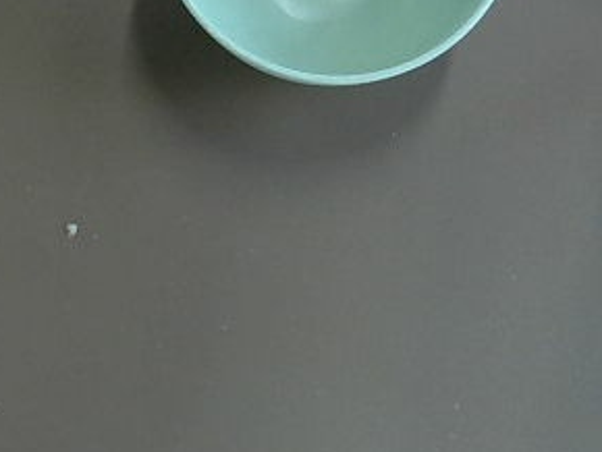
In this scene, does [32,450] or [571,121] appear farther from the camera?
[571,121]

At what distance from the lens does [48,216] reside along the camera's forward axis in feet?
1.296

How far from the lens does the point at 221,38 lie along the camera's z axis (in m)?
0.349

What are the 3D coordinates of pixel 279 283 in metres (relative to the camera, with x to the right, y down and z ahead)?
(-0.009, 0.024, 0.401)

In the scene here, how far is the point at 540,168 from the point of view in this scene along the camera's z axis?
1.359 ft

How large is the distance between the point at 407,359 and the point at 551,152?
10.6 centimetres

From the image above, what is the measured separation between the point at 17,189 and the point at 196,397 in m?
0.115

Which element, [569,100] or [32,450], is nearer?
[32,450]

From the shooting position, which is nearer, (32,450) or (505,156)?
(32,450)

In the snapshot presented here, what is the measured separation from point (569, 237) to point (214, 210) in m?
0.148

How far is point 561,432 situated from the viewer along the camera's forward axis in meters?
0.405

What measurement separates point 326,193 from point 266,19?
7.7cm

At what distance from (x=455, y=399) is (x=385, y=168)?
3.91 inches

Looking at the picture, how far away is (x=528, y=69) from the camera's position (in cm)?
41.8

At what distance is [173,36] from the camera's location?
0.407 m

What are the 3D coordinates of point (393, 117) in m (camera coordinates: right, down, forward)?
(0.039, -0.046, 0.411)

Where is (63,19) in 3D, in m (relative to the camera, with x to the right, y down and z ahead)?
(-0.102, -0.089, 0.403)

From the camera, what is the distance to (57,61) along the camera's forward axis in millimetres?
401

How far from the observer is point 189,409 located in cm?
39.3

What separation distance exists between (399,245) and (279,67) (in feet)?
0.325

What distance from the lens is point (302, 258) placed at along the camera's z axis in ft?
1.320
